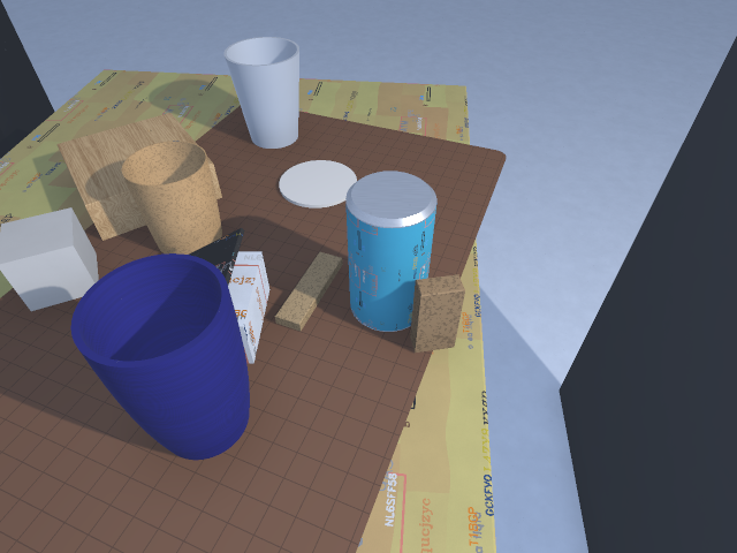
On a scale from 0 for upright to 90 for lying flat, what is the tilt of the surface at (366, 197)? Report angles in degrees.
90

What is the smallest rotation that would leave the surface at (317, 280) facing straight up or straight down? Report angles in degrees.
1

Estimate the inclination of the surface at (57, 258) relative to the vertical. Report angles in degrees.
0

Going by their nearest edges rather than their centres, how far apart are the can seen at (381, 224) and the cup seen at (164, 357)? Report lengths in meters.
0.101

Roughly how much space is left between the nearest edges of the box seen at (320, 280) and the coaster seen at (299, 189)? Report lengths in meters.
0.082

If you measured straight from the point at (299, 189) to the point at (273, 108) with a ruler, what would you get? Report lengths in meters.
0.109

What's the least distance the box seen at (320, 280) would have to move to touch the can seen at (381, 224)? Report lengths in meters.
0.025

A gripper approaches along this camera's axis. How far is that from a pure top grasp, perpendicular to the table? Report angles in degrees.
45

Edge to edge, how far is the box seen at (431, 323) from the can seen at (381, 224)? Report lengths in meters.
0.007

